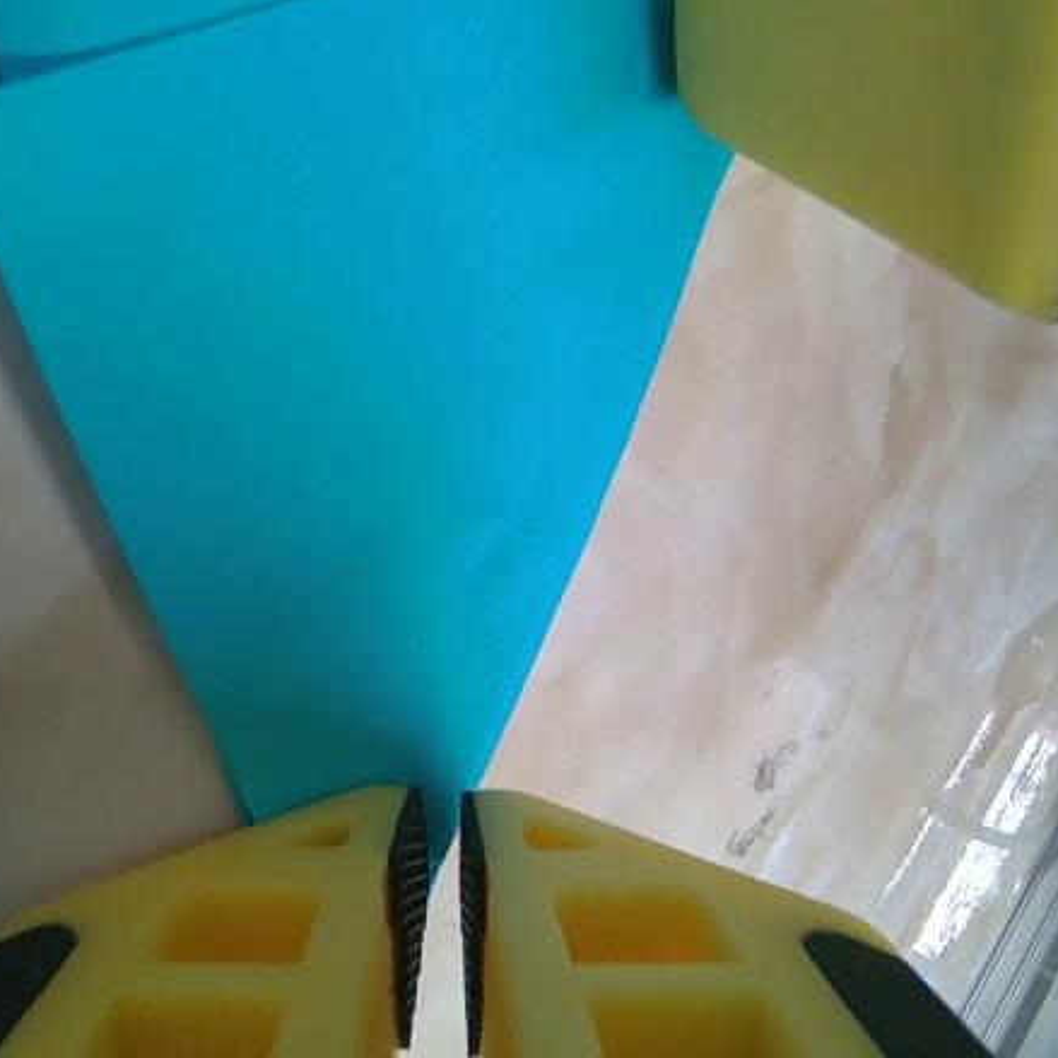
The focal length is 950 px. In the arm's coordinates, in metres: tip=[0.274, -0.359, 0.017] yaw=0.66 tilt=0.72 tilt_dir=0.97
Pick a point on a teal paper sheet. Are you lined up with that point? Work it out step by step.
Teal paper sheet: pixel (341, 249)
Where the gripper would land if lowered vertically: (429, 827)
Gap right in the image ≈ -0.010 m
Gap up in the image ≈ 0.056 m
Image right, in the arm's axes = (cos(yaw), sin(yaw)) = (cos(0.66), sin(0.66)) = (0.790, 0.613)
Image up, in the arm's axes = (-sin(yaw), cos(yaw)) = (-0.613, 0.790)
Move = gap right · image right + gap up · image up = -0.010 · (0.790, 0.613) + 0.056 · (-0.613, 0.790) = (-0.042, 0.038) m
Goal = tip + move = (0.274, -0.359) + (-0.042, 0.038) = (0.232, -0.321) m
Length of the move = √((-0.042)² + 0.038²) = 0.057 m
Lined up (within 0.02 m)? 0.057 ≥ 0.02, so no
